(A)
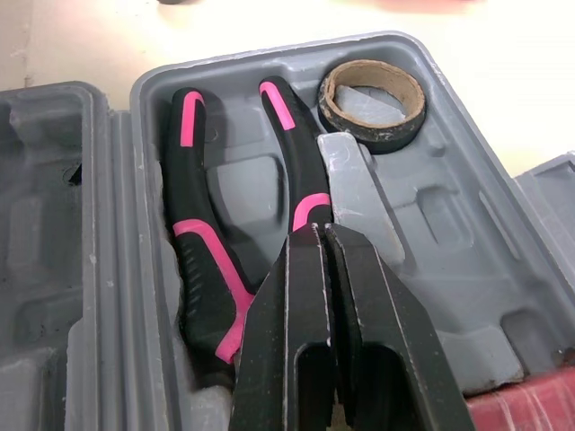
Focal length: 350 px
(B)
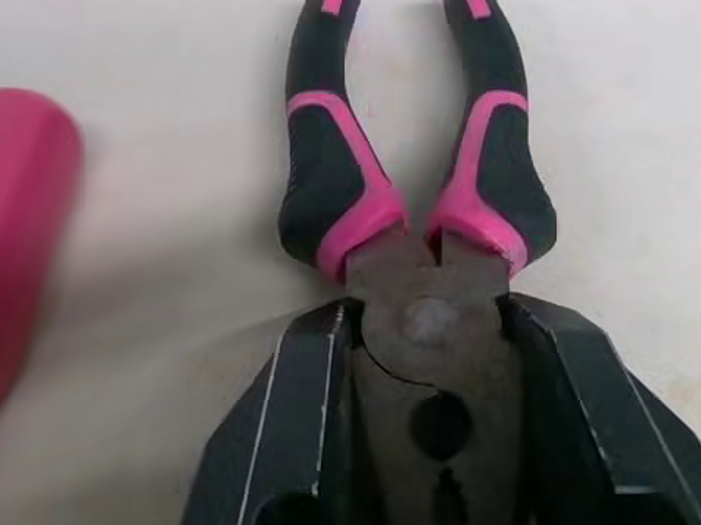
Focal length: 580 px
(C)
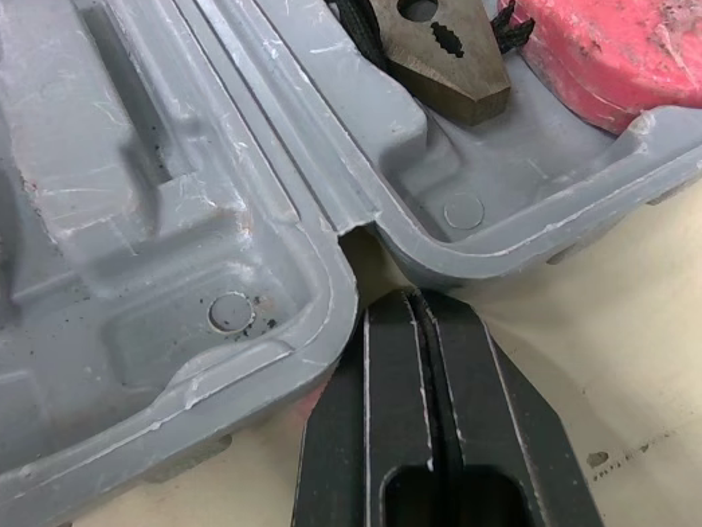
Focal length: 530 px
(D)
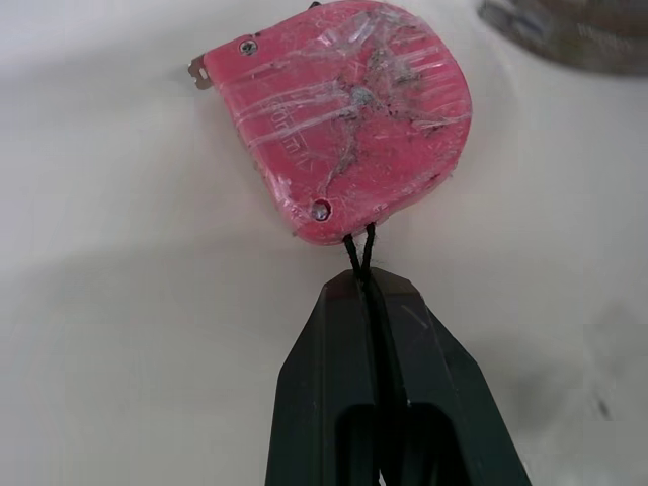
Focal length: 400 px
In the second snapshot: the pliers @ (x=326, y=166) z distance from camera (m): 0.10
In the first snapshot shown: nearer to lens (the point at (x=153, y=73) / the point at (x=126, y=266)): point at (x=126, y=266)
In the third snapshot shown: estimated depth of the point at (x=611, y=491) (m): 0.09
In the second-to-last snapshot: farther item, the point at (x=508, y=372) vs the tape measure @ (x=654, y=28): tape measure @ (x=654, y=28)
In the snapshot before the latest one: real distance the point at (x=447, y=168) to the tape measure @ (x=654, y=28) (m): 0.04
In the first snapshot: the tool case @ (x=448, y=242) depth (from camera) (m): 0.11
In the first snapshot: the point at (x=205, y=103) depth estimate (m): 0.14
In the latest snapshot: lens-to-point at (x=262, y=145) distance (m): 0.09
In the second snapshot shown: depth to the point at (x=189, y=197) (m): 0.12
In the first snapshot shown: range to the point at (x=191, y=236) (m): 0.11
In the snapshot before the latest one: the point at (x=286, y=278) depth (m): 0.09
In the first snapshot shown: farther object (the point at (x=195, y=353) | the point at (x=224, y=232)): point at (x=224, y=232)
